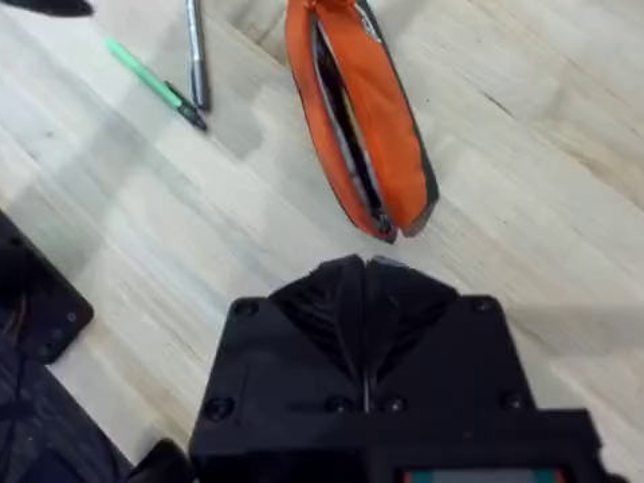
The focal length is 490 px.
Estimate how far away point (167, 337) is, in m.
0.444
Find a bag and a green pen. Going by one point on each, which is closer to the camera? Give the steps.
Bag: at (372, 153), depth ≈ 33.2 cm
Green pen: at (160, 86), depth ≈ 46.6 cm
Comparison: 33.2 < 46.6
Closer to the camera: bag
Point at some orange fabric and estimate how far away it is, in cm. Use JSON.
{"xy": [380, 112], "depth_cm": 34.2}
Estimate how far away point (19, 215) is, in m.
0.484
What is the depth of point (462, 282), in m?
0.407
